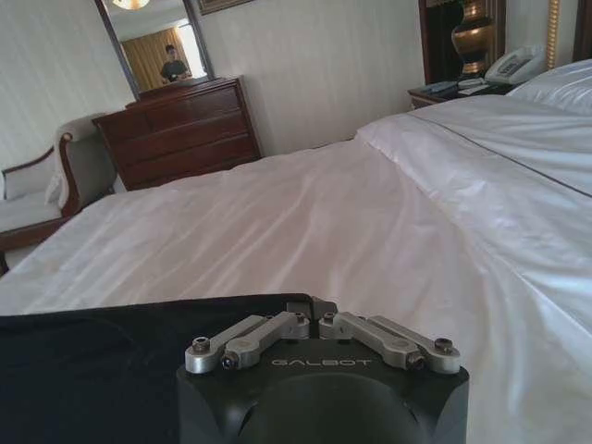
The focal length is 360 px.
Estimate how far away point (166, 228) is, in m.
1.00
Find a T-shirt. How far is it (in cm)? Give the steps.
Position in the image: (176, 68)
Edge pixels: (164, 77), (181, 62)
Apparent size = √((181 - 164)² + (77 - 62)²) = 23 px
Physical size ≈ 19.6 cm
Depth = focal length · physical size / apparent size = 360 · 19.6 / 23 = 306.8 cm
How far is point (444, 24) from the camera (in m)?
2.84
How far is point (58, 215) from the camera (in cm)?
270.0
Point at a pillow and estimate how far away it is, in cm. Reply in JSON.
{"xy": [564, 87], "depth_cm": 115.9}
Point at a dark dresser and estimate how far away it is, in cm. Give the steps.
Position in the image: (188, 131)
Edge pixels: (110, 153), (248, 115)
Apparent size = √((248 - 110)² + (153 - 115)²) = 143 px
Physical size ≈ 112.6 cm
Depth = focal length · physical size / apparent size = 360 · 112.6 / 143 = 283.5 cm
